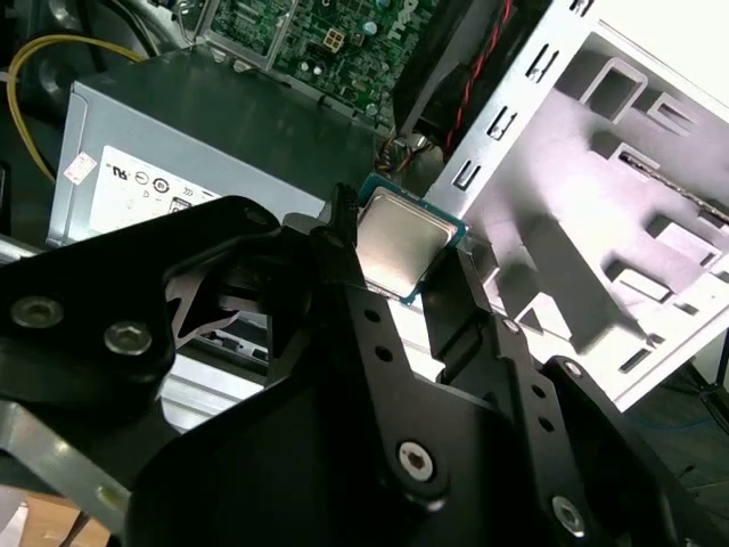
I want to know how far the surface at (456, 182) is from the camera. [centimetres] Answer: 17.1
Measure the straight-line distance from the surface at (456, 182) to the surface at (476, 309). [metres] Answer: 0.062
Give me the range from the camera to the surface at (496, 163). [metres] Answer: 0.165
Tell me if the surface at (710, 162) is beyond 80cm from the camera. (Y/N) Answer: N.
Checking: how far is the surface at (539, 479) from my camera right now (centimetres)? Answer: 7.3
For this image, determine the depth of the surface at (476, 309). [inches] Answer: 5.0
